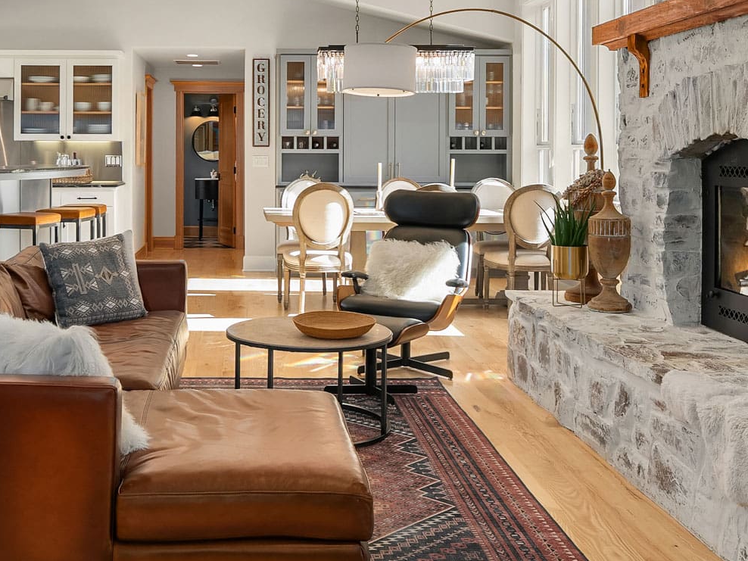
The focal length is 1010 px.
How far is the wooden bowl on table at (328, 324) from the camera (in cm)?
423.4
